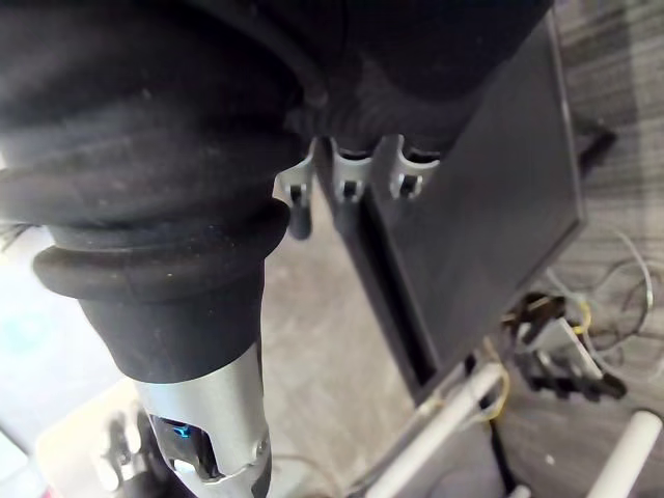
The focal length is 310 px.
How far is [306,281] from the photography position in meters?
0.226

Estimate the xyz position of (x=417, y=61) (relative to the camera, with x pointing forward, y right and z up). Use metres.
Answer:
(0.066, 0.020, 0.042)

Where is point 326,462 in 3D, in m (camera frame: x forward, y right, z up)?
(0.250, 0.003, -0.157)

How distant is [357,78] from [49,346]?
2.250ft

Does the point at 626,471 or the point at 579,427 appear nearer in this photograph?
the point at 626,471

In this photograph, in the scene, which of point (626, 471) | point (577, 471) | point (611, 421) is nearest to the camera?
point (626, 471)

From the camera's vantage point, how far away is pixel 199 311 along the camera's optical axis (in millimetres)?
60

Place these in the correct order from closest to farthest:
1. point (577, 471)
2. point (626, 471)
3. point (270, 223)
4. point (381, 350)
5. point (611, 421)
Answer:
point (270, 223), point (381, 350), point (626, 471), point (611, 421), point (577, 471)

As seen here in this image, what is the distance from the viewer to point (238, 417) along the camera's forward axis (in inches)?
2.93

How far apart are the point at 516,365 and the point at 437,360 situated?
0.807 meters

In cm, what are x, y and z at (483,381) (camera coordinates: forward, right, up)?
(96.3, 48.8, -36.0)

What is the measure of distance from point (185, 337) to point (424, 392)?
11.64 inches

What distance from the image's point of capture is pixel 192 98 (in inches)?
1.73

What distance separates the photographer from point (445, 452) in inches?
40.94

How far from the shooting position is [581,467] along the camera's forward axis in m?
0.954

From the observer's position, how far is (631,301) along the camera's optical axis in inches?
25.53

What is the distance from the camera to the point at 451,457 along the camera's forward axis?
1058 millimetres

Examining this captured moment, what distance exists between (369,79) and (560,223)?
45.3 cm

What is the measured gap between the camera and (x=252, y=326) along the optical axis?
0.073 metres

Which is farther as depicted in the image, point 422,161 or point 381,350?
point 381,350

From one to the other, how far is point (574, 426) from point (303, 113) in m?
1.218

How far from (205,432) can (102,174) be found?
0.057 metres

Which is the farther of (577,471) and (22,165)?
(577,471)
